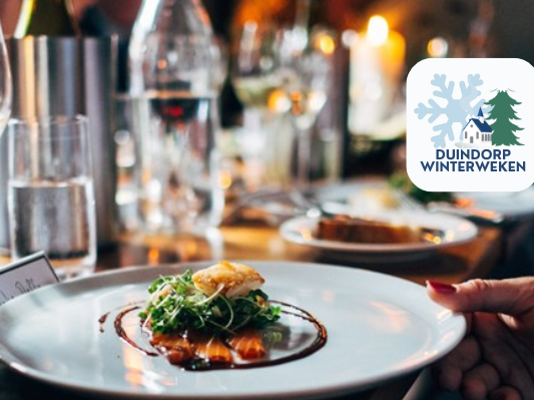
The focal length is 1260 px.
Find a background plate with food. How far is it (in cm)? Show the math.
Pixel: (380, 234)
Endpoints: (282, 236), (476, 234)
Apparent span = sqrt((476 - 282)**2 + (236 - 234)**2) = 194 px
True span ~ 18.0 cm
Depth = focal length * true span / apparent span = 1260 * 18.0 / 194 = 116.9 cm
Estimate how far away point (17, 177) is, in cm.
106.0
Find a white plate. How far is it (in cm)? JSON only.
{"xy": [118, 370], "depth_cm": 77.9}
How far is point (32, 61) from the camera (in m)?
1.118
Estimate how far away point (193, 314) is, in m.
0.850
